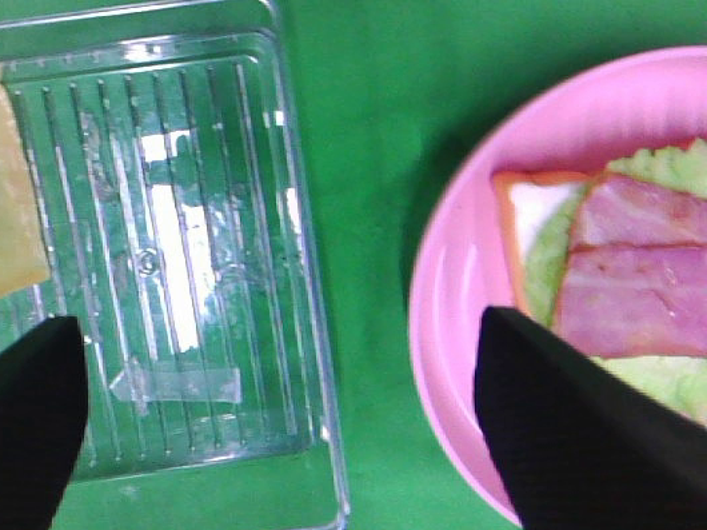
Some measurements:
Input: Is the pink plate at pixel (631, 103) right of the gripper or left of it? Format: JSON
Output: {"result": "right"}
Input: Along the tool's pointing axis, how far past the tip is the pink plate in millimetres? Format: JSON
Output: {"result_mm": 156}
